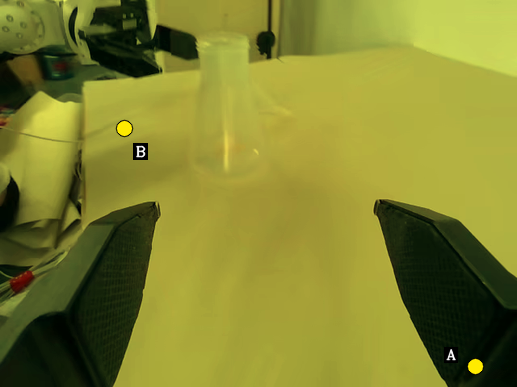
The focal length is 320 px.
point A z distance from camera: 61 mm.
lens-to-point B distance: 421 mm.
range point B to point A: 437 mm.
